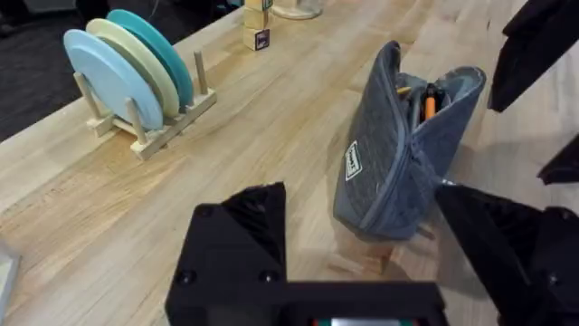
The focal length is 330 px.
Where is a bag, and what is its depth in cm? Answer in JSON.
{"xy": [408, 155], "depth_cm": 25.9}
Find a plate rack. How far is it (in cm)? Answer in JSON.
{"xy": [150, 146], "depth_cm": 34.9}
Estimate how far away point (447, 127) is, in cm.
29.5
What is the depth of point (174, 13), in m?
2.383
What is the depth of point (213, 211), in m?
0.136
